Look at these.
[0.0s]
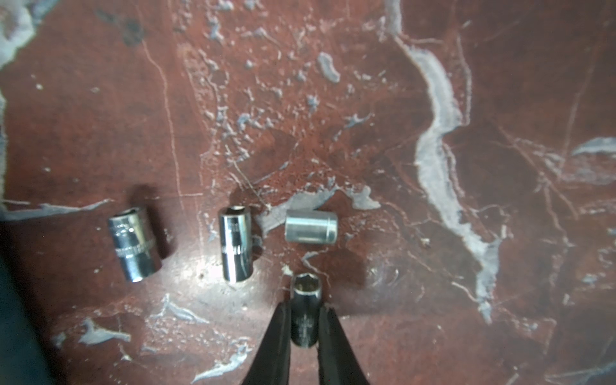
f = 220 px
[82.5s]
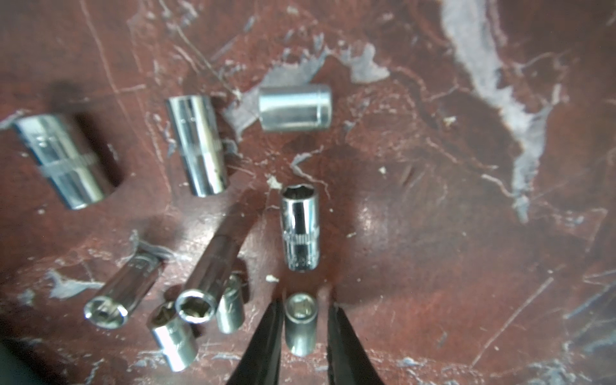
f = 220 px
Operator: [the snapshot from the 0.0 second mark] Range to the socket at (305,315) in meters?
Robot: Around 0.086 m.
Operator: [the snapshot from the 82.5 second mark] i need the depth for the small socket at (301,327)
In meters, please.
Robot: Around 0.086 m.
